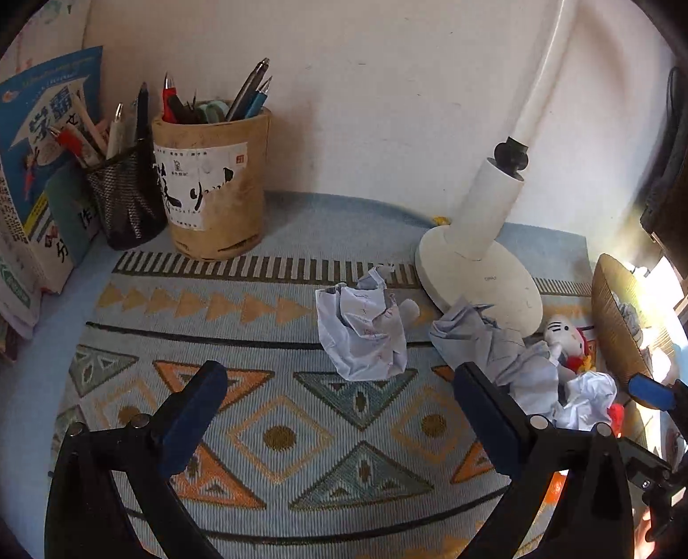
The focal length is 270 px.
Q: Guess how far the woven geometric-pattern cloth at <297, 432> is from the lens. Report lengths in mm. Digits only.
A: 143
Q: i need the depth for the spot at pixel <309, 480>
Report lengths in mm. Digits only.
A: 123
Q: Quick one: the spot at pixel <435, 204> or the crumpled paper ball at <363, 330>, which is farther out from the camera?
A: spot at pixel <435, 204>
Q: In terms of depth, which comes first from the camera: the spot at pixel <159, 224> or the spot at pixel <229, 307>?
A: spot at pixel <229, 307>
